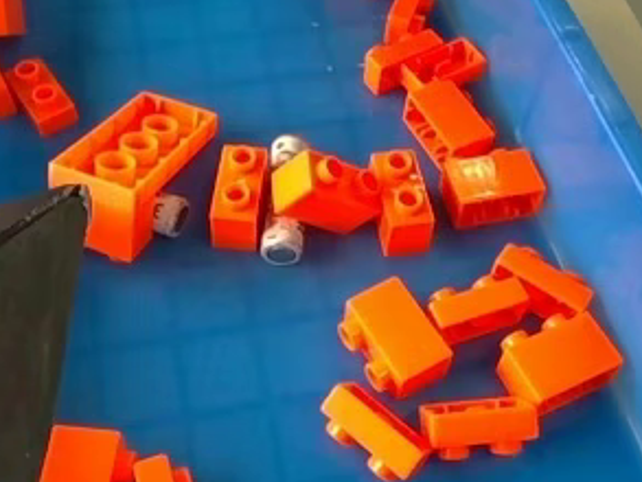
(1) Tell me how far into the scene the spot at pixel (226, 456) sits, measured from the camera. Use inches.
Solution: 9.5 in
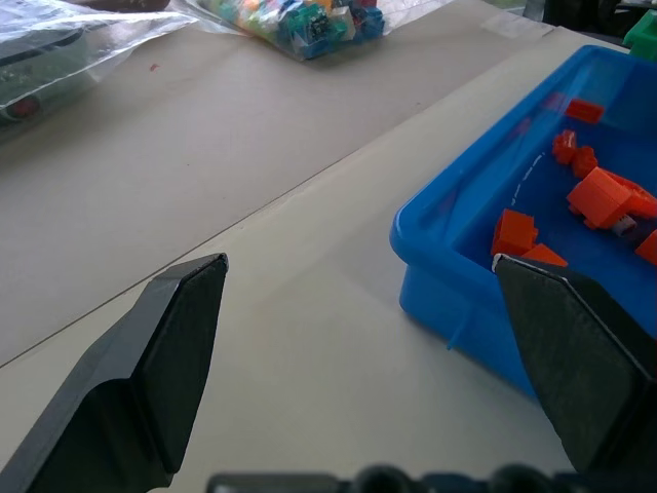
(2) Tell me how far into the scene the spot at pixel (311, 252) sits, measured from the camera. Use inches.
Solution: 9.1 in
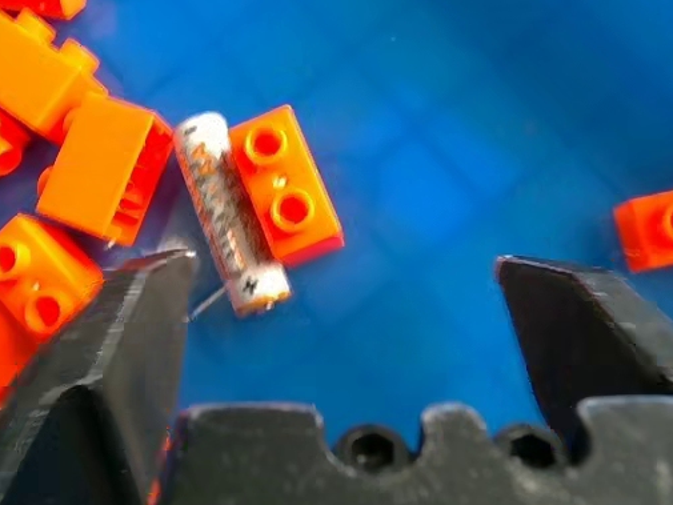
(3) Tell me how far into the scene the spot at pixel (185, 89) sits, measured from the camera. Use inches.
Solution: 5.4 in
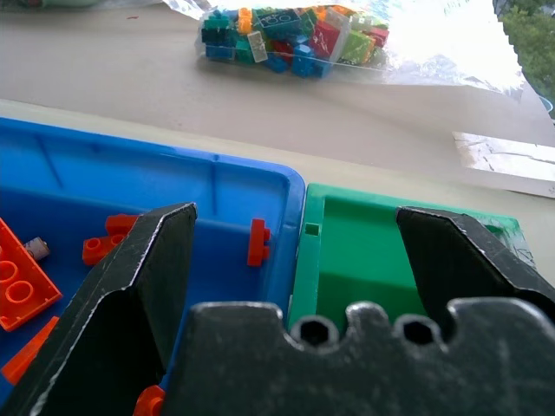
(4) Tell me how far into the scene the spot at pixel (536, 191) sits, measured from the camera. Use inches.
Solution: 12.4 in
